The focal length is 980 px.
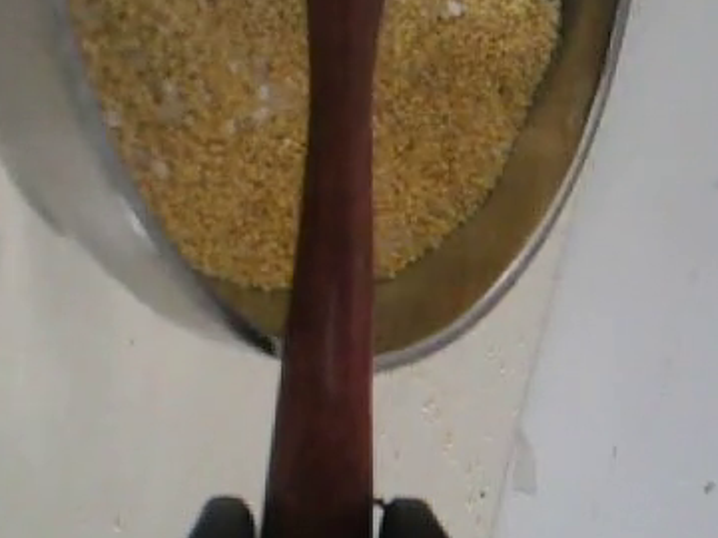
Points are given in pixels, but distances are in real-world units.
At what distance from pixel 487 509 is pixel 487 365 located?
58 millimetres

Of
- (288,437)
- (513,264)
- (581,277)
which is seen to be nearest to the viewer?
(288,437)

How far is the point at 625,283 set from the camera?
34.7cm

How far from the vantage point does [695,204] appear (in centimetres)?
33.7

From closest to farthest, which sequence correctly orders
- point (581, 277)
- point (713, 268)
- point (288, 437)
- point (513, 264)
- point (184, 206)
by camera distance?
point (288, 437) < point (184, 206) < point (513, 264) < point (713, 268) < point (581, 277)

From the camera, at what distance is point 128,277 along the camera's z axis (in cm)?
12.2

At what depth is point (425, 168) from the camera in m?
0.18

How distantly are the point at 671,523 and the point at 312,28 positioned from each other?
0.26 meters

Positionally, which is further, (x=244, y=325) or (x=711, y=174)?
(x=711, y=174)

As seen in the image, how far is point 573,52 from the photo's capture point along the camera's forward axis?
19.9 centimetres

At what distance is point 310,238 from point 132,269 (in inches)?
0.92

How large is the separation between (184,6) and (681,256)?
23.8 centimetres

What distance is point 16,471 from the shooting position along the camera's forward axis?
0.18 m

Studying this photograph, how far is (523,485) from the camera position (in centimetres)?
35.6

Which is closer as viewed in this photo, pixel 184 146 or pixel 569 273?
pixel 184 146

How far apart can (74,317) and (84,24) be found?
73 millimetres

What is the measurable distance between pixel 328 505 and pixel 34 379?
97 mm

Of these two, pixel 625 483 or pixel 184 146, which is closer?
pixel 184 146

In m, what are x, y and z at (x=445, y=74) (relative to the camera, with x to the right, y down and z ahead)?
(0.016, -0.037, 0.188)

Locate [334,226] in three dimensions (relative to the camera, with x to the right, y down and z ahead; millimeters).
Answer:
(-3, -5, 112)

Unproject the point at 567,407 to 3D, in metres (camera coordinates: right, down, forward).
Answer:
(0.074, 0.050, 0.352)

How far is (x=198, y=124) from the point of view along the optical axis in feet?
0.50

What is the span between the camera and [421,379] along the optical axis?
296 mm
